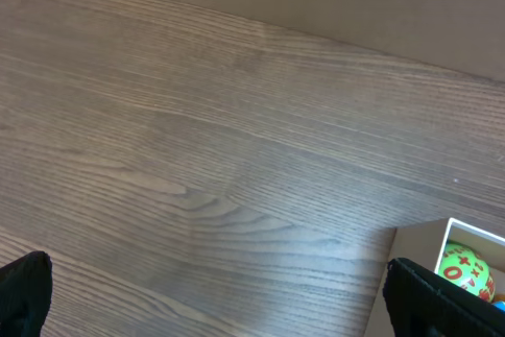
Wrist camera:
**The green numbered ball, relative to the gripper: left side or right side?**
Right

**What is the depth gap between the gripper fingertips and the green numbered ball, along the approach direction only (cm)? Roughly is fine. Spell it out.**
Sixteen centimetres

